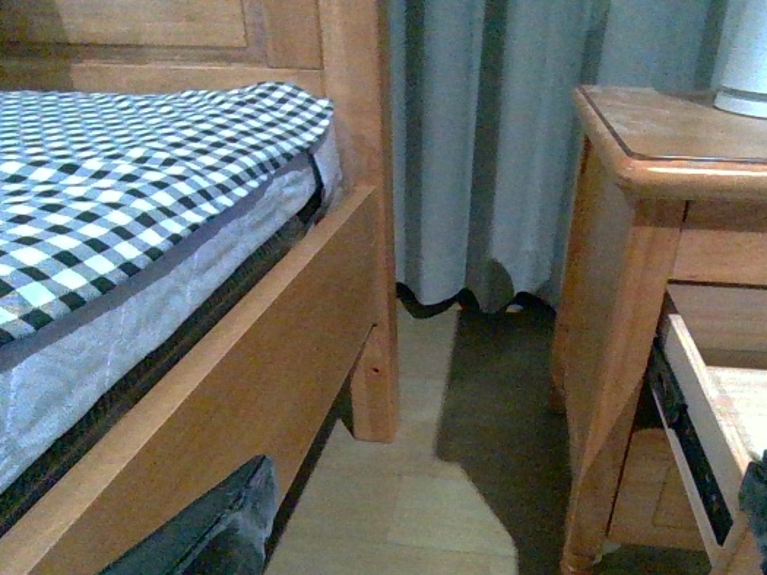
Prompt: I need to know whether the checked mattress at pixel (120, 175) is less than 0.2 m from the hand's fingertips.
[A] Yes
[B] No
Response: [B] No

